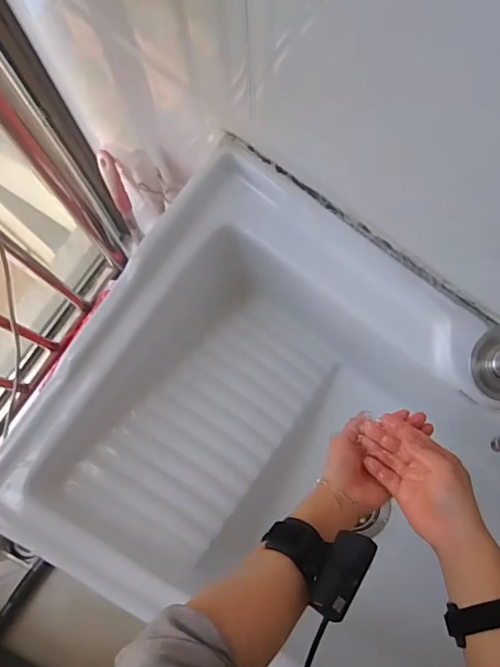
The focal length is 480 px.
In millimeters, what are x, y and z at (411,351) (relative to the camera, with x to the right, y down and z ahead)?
(204, 26, 581)

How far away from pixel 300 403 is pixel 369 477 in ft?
0.778

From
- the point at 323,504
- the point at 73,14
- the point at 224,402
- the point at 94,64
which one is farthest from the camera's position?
the point at 94,64

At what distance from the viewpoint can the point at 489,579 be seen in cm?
33.6

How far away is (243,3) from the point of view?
88.8 cm

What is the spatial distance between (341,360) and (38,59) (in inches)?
23.50

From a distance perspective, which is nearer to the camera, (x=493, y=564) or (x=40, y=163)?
(x=493, y=564)

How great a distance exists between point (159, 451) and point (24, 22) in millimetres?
586

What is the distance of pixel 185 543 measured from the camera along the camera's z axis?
1.913 ft

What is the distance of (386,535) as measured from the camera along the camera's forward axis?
67.1 cm

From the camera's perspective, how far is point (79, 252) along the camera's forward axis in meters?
1.344

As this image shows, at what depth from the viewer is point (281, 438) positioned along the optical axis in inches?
25.99

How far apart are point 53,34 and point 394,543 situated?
0.863 m

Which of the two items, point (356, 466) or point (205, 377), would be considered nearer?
point (356, 466)

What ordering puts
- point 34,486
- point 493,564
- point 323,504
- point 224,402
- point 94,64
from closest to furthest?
point 493,564 < point 323,504 < point 34,486 < point 224,402 < point 94,64

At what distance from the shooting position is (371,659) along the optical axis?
58.0 cm

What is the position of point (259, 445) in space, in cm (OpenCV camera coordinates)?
(1.6, 16.1, 64.9)

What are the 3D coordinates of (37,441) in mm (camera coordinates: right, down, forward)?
(-231, 129, 568)

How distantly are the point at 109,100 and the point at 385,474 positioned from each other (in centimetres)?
80.1

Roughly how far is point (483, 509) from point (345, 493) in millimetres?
401

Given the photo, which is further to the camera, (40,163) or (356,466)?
(40,163)

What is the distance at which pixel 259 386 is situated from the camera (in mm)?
685

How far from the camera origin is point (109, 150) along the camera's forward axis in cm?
103.3
